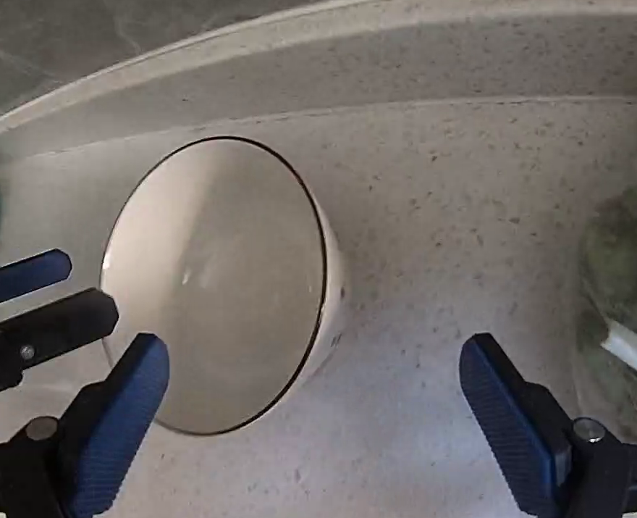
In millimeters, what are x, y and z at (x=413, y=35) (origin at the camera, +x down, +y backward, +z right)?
(-77, -137, 33)

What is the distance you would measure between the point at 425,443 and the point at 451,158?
11.4 cm

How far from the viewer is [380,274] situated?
17.9 cm

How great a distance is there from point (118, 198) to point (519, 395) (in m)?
0.262

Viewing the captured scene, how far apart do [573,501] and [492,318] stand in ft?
0.337

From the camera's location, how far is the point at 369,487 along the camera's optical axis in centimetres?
16.6

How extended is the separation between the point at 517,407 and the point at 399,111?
0.466ft

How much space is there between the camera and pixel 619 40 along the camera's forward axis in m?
0.111

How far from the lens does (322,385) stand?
183mm

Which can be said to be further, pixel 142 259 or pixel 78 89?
pixel 78 89

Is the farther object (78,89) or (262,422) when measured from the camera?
(78,89)

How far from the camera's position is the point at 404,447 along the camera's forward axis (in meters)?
0.162

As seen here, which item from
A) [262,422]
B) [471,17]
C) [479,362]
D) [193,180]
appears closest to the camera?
[479,362]

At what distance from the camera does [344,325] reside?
0.595 ft

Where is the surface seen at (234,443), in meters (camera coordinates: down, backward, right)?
(0.089, -0.199, -0.040)

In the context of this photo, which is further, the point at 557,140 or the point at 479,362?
the point at 557,140

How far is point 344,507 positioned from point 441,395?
6.5 centimetres

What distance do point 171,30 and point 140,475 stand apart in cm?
23.9

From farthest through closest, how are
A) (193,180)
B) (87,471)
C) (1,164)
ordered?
(1,164)
(193,180)
(87,471)

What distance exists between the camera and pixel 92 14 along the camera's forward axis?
0.158m

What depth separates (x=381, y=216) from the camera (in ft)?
0.600

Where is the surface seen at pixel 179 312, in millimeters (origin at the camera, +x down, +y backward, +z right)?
(23, -178, -58)

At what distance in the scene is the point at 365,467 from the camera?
0.552 feet
